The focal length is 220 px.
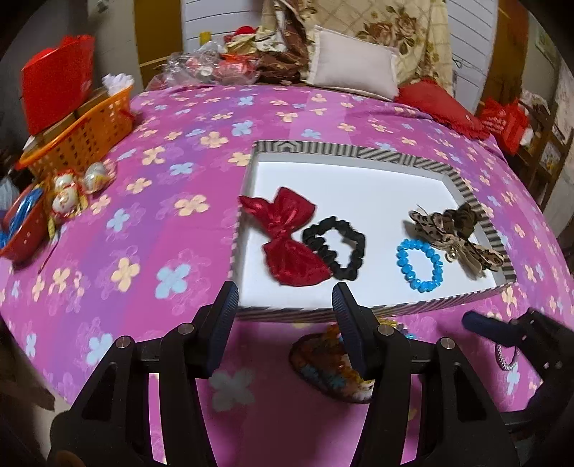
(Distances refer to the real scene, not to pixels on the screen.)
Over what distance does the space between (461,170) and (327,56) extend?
756 millimetres

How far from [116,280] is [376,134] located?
512 millimetres

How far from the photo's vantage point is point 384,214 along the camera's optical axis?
0.252 m

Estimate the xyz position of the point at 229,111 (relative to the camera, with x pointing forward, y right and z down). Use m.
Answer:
(0.449, -0.127, -0.288)

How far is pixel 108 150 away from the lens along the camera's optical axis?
0.357m

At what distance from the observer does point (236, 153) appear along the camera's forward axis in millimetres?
326

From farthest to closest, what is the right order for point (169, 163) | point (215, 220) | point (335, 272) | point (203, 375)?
point (169, 163)
point (215, 220)
point (335, 272)
point (203, 375)

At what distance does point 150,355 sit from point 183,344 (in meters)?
0.017

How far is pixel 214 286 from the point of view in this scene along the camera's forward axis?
190 mm

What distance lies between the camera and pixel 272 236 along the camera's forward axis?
0.200m

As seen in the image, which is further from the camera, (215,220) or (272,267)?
(215,220)

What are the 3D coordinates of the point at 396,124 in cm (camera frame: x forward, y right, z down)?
(46.7, 29.2, -28.5)

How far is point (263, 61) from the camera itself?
712mm

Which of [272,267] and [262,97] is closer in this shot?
[272,267]

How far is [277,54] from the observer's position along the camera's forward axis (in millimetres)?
693

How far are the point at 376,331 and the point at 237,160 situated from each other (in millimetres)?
303

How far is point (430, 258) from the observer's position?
0.213 metres

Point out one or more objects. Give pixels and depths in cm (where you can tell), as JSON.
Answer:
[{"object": "basket", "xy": [83, 140]}, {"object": "patterned hair tie", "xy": [456, 234]}, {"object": "scrunchie", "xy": [335, 248], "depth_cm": 21.8}, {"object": "bed", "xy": [144, 252], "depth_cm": 20.8}, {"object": "bow", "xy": [283, 237], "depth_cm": 19.5}, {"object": "shallow tray", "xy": [359, 153], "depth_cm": 29.1}]
